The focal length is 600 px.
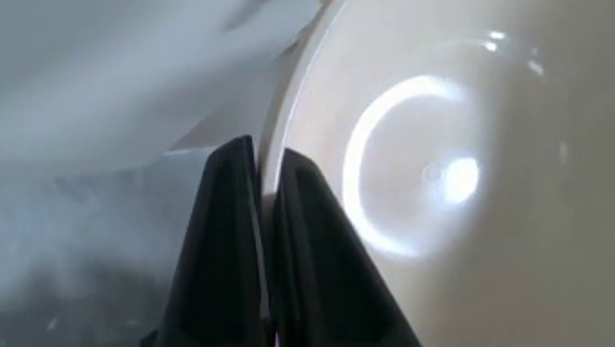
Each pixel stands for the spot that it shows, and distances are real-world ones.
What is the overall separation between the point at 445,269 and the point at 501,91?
0.178 ft

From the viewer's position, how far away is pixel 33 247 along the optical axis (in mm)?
704

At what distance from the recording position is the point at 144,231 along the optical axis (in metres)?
0.787

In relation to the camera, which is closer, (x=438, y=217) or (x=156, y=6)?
(x=438, y=217)

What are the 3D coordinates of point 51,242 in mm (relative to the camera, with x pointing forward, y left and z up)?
(718, 328, -89)

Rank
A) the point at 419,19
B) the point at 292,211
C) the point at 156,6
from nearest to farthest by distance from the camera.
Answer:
the point at 292,211 < the point at 419,19 < the point at 156,6

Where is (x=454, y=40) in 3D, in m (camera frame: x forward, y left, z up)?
(0.170, -0.039, 0.036)

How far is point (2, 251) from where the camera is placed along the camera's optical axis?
68.3cm

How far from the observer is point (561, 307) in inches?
7.19

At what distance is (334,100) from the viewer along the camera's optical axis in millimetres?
154

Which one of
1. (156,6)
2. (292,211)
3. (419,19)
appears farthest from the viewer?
(156,6)

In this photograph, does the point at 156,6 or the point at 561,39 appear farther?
the point at 156,6

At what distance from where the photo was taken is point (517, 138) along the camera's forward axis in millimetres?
185

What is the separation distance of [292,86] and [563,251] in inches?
4.47

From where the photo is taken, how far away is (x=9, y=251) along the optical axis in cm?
68.8

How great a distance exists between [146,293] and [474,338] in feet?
2.194

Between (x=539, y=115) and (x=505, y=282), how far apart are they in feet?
0.164

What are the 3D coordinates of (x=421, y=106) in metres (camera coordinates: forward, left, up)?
(0.176, -0.032, 0.019)

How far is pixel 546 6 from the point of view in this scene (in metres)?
0.168

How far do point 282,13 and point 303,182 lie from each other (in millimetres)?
276

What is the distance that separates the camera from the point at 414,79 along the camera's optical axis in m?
0.171
